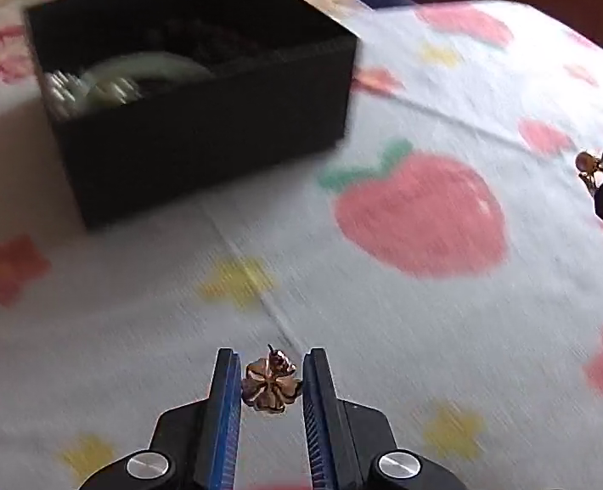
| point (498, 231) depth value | 8.5 inches |
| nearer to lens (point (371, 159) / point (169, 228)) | Point (169, 228) |
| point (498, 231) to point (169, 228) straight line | 5.5 inches |
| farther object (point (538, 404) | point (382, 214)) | Point (382, 214) |
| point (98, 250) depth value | 7.6 inches |
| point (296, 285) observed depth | 7.5 inches |
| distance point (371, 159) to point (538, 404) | 5.3 inches |
